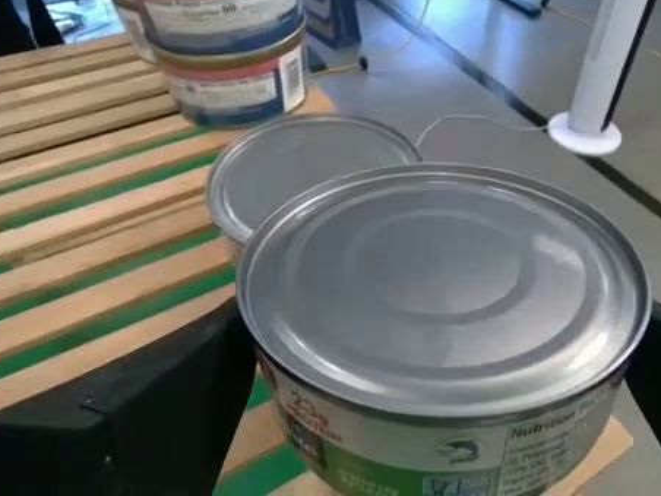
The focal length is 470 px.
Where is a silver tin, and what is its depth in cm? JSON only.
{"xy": [297, 151], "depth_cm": 19.1}
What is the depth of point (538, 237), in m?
0.103
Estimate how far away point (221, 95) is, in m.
0.244
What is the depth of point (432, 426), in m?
0.073
